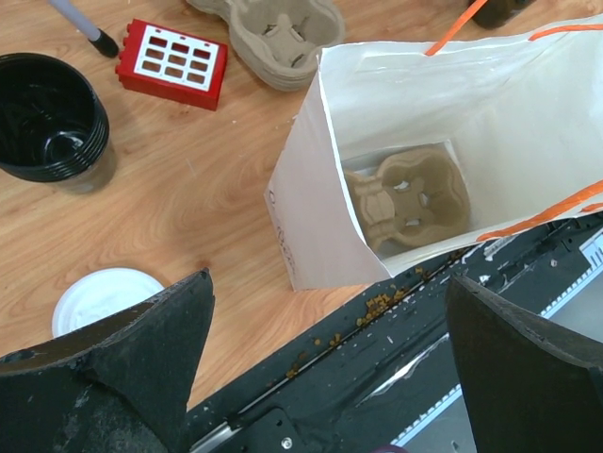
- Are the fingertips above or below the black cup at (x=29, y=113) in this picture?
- The fingertips appear below the black cup at (x=29, y=113) in the picture.
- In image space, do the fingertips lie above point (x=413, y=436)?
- Yes.
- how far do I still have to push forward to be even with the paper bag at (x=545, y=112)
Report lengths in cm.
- 19.5 centimetres forward.
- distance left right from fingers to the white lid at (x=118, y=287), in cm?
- 19.5 centimetres to the left to line up with the white lid at (x=118, y=287).
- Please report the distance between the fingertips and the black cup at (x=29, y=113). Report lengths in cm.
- Close to 33.4 centimetres.
